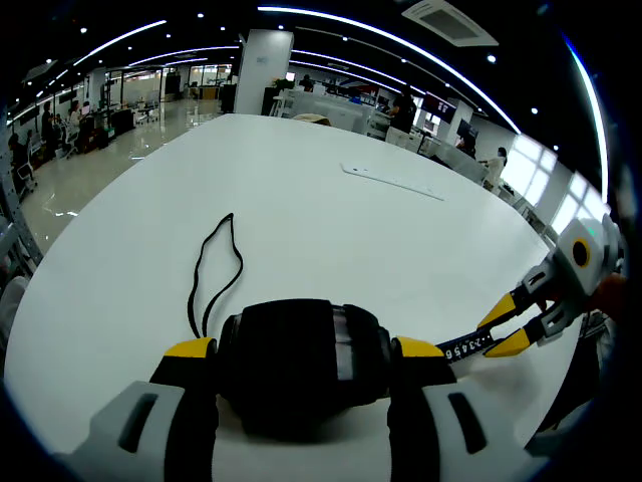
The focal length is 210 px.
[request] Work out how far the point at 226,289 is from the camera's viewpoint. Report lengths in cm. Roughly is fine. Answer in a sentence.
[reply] The scene depth at the point at 226,289 is 17 centimetres.
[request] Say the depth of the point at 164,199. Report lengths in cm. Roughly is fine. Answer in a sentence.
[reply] The distance from the camera to the point at 164,199 is 24 centimetres.
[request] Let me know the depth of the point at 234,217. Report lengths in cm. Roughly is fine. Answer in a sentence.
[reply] The scene depth at the point at 234,217 is 24 centimetres.
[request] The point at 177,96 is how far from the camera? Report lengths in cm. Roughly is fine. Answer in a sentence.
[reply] The distance between the lens and the point at 177,96 is 400 centimetres.
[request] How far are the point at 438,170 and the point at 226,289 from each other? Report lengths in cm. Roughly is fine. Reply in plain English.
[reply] Straight-line distance, the point at 438,170 to the point at 226,289: 103 centimetres.
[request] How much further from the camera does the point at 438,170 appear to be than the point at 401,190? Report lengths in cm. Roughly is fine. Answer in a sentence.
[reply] How much farther the point at 438,170 is than the point at 401,190 from the camera: 38 centimetres.
